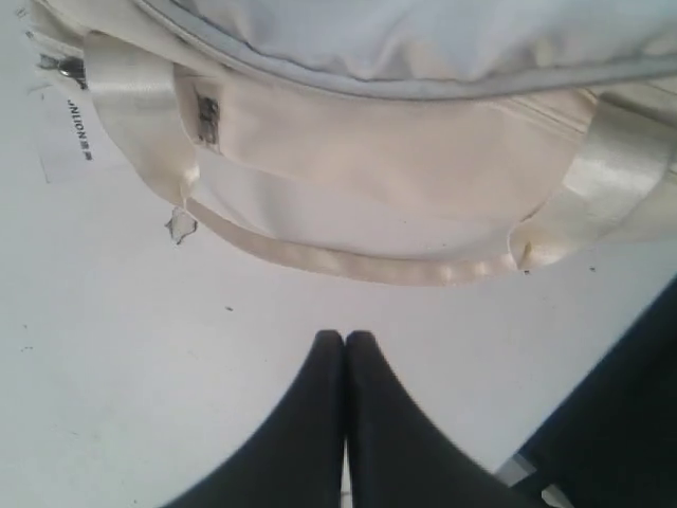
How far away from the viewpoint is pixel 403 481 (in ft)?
0.210

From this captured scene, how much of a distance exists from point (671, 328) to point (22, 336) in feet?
1.518

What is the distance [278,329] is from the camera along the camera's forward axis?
1.206 feet

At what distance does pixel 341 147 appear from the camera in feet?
1.005

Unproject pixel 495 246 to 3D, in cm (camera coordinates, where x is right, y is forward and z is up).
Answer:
(10.7, 35.0, -1.0)

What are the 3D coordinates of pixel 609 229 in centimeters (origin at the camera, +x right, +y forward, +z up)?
(13.6, 26.1, 0.1)

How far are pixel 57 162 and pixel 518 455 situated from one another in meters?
0.393

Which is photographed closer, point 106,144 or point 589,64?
point 589,64

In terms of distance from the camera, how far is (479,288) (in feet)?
1.188

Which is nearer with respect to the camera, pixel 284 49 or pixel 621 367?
pixel 284 49

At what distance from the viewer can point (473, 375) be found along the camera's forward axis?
0.361 m

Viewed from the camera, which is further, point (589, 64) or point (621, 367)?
point (621, 367)

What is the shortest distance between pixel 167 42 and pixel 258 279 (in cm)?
19.6

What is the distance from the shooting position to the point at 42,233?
0.378 meters

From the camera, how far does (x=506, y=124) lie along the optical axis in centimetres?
27.4

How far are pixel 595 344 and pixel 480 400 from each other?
8.6 cm

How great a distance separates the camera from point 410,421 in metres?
0.080
